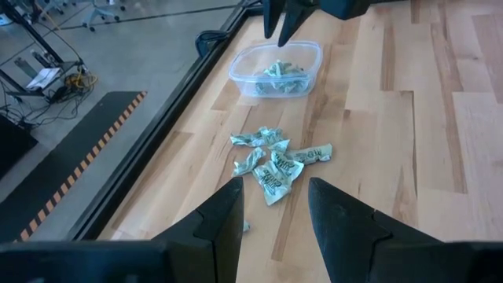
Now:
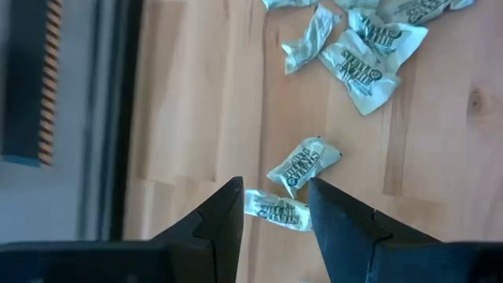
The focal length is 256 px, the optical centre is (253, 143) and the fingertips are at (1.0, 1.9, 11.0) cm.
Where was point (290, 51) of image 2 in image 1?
[237, 165]
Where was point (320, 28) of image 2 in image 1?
[254, 156]
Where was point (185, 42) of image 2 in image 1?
[184, 152]
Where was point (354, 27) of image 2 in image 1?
[272, 159]
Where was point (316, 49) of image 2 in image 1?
[250, 166]
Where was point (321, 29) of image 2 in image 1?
[255, 156]
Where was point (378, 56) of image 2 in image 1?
[282, 176]
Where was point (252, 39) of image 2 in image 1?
[221, 157]
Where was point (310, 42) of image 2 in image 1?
[248, 162]
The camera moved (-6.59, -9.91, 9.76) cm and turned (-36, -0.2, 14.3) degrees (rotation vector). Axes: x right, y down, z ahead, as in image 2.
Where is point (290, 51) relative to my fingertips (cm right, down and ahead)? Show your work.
In image 1: (237, 165)
Lens distortion: small
Corrected for the turn = (237, 165) rotated by (36, 0.2, -14.3) degrees = (220, -5)
Disparity in x = 220 - 290 = -70 px
Pixels from centre = 220 - 253 = -33 px
Depth = (focal length * move right - pixels from centre * move ahead) / disparity = (256 * (-6.59) - (-33) * 9.76) / (-70) = (-1687.04 - (-322.08)) / (-70) = -1364.96 / (-70) = 19.5 cm
Right of the camera = (x - centre x) * depth / focal length = (290 - 253) * 19.5 / 256 = 2.8 cm
Down from the camera = (y - centre y) * depth / focal length = (51 - 143) * 19.5 / 256 = -7.0 cm
Offset = (right, down, depth) - fingertips = (2.8, -7.0, 19.5) - (1.0, 1.9, 11.0) = (1.8, -8.9, 8.5) cm
Between the fingers? no
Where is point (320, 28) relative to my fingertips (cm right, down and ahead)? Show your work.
In image 1: (254, 156)
Lens distortion: small
Corrected for the turn = (254, 156) rotated by (36, 0.2, -14.3) degrees = (236, -23)
Disparity in x = 236 - 320 = -84 px
Pixels from centre = 236 - 253 = -17 px
Depth = (focal length * move right - pixels from centre * move ahead) / disparity = (256 * (-6.59) - (-17) * 9.76) / (-84) = (-1687.04 - (-165.92)) / (-84) = -1521.12 / (-84) = 18.1 cm
Right of the camera = (x - centre x) * depth / focal length = (320 - 253) * 18.1 / 256 = 4.7 cm
Down from the camera = (y - centre y) * depth / focal length = (28 - 143) * 18.1 / 256 = -8.1 cm
Offset = (right, down, depth) - fingertips = (4.7, -8.1, 18.1) - (1.0, 1.9, 11.0) = (3.7, -10.0, 7.1) cm
Between the fingers? no
